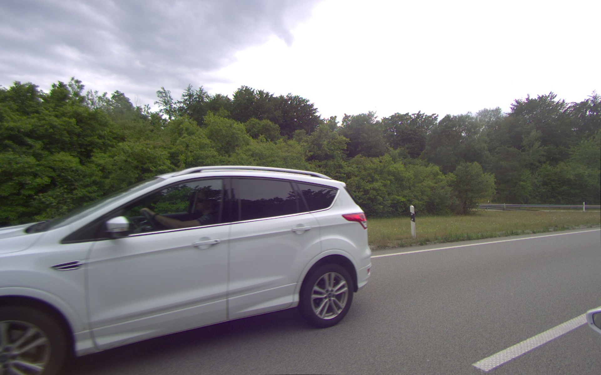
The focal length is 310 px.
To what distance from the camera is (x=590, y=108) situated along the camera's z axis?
213 ft

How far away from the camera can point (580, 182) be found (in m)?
45.6

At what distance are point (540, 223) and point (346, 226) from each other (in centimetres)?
1517

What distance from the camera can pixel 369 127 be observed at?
212 ft

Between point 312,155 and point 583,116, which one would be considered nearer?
point 312,155

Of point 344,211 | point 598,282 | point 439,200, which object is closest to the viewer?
point 344,211

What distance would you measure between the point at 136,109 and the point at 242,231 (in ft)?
71.8

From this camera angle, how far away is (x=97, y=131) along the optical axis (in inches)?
595

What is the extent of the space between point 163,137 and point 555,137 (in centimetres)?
7391

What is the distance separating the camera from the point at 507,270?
599 centimetres

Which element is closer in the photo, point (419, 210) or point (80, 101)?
point (419, 210)

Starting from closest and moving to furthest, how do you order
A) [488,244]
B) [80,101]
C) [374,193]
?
[374,193] → [488,244] → [80,101]

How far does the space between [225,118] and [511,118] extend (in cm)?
6471

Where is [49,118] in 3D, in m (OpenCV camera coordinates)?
(-11.28, -3.06, 13.71)

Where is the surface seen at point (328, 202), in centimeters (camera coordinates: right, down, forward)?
(28, 14, 346)

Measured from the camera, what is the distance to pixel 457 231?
10184mm

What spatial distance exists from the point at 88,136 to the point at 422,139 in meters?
61.5

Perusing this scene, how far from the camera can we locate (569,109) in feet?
207

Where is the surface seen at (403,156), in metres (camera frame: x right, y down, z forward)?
(18.33, -5.85, 55.88)

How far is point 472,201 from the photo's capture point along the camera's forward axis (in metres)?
29.2

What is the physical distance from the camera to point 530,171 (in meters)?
57.1

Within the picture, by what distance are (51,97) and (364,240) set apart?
61.6 ft

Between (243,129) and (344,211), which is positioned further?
(243,129)
